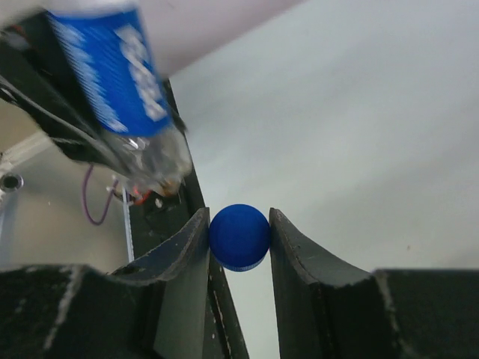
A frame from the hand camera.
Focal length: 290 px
How long is the blue label at (x=107, y=50) at its longest point? Use a full sentence.
In real life, the blue label at (x=107, y=50) is about 7.2cm long.
Could you check which is nearer to the camera, the blue label at (x=107, y=50) or the blue cap at (x=240, y=239)? Use a full sentence.
Measured from the camera, the closer of the blue label at (x=107, y=50) and the blue cap at (x=240, y=239) is the blue cap.
How far away does the bottle at (x=100, y=34) sit from the point where this was shot? Use a full sentence.
The range from the camera to the bottle at (x=100, y=34) is 15.4cm.
